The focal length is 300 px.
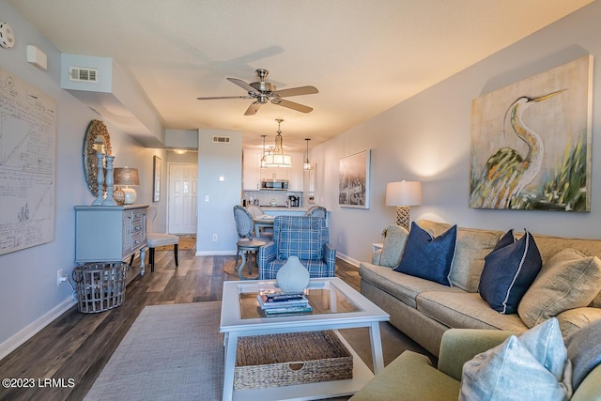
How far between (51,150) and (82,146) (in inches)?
24.7

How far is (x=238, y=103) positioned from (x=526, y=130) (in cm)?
315

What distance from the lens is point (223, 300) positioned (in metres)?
1.96

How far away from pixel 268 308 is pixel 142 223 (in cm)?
292

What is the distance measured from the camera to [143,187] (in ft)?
18.4

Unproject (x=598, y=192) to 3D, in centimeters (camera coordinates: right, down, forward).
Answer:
(183, -5, 186)

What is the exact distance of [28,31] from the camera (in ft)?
7.34

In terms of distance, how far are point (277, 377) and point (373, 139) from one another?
370cm

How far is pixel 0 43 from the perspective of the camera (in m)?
1.93

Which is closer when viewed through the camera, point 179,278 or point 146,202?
point 179,278

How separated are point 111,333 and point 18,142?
1.58 metres

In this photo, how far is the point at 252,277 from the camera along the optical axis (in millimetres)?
4305

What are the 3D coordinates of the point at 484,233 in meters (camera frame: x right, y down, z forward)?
(1.46, 0.26, 2.41)

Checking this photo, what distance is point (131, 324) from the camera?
262 centimetres

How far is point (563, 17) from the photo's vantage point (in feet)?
6.75

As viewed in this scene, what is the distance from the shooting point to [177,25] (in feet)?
7.26

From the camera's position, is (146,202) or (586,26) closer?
(586,26)

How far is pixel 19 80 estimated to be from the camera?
2.12 metres

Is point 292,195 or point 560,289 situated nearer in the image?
point 560,289

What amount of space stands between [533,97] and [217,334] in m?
3.03

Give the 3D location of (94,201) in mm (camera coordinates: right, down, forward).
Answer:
(-2191, 10, 3225)

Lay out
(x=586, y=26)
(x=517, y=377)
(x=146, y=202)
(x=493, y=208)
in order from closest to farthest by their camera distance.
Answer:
(x=517, y=377) < (x=586, y=26) < (x=493, y=208) < (x=146, y=202)

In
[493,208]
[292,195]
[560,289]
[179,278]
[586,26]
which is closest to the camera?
[560,289]
